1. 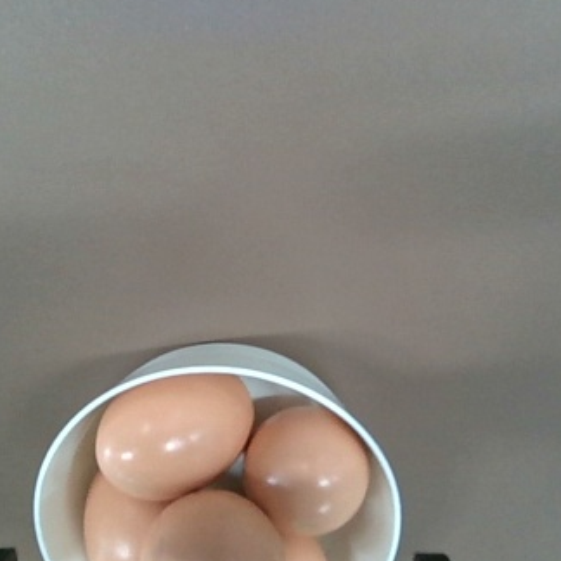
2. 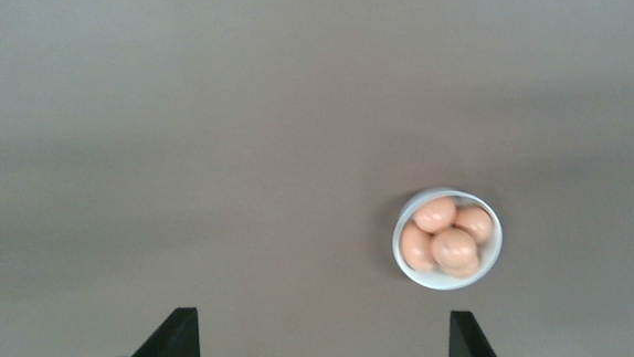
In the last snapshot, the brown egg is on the right.
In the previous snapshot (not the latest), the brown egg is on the left.
